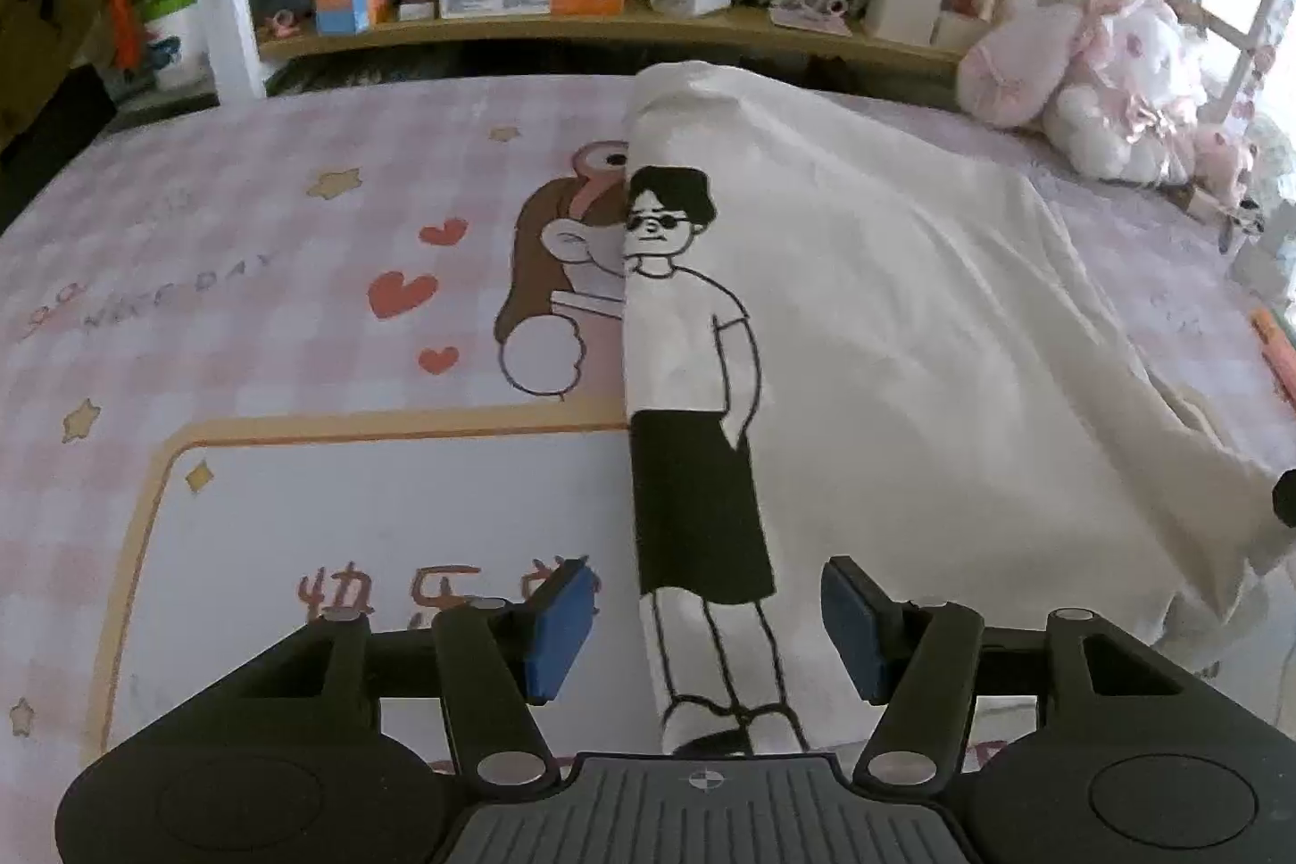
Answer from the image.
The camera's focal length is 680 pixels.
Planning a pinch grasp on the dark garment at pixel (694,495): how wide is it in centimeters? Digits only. 3.7
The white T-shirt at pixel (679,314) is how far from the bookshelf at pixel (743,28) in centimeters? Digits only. 33.3
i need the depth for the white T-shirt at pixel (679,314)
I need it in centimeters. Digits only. 25.4
